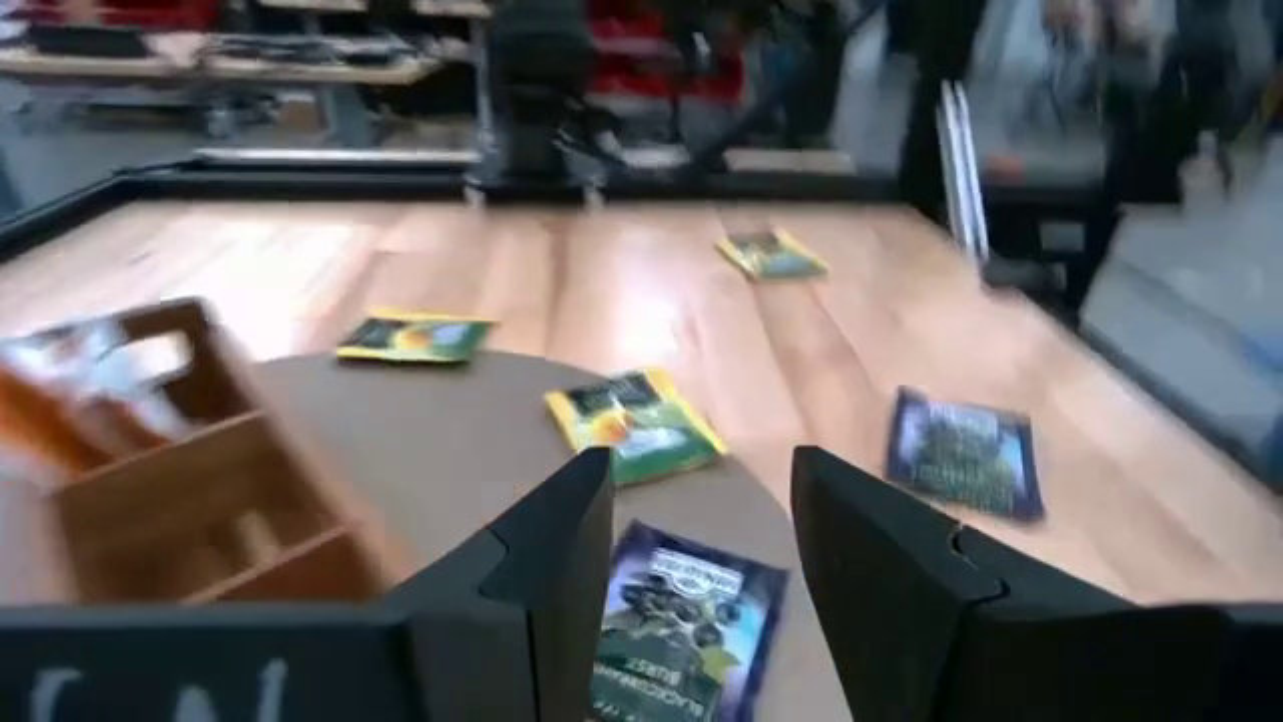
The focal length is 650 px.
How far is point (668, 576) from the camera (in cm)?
23.1
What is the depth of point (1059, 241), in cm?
63.7
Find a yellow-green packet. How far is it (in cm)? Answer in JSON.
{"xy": [403, 337], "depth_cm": 37.2}
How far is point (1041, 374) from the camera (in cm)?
37.5
